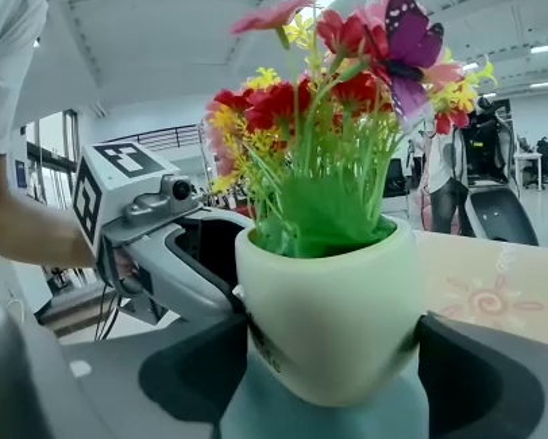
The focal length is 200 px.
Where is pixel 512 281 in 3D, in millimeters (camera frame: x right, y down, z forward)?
(271, 77, 129)

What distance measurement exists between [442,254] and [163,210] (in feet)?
1.199

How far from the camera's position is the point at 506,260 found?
16.3cm

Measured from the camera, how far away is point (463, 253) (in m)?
0.226

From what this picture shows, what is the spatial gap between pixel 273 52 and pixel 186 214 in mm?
3590

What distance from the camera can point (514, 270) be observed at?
0.457 feet

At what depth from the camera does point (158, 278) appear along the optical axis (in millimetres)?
122

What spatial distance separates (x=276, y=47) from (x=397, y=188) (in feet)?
9.932

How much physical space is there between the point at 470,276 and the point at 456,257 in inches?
2.32

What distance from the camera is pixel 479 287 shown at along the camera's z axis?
0.152m

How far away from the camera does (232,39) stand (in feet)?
7.527

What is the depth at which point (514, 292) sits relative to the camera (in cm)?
11.5

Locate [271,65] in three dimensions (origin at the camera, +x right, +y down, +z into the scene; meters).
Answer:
(-0.173, -2.621, 3.098)

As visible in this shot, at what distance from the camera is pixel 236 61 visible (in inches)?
101.38
